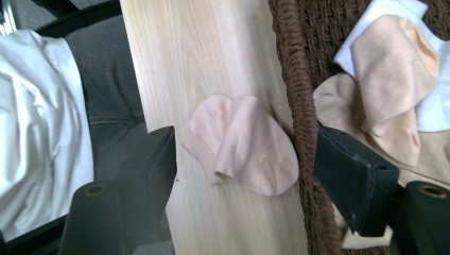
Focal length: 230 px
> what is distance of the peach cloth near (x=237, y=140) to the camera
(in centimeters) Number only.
21.7
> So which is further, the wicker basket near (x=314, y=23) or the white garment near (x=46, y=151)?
white garment
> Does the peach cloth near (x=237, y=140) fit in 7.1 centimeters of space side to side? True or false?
false
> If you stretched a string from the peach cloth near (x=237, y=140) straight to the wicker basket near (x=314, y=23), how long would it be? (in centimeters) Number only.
14.5
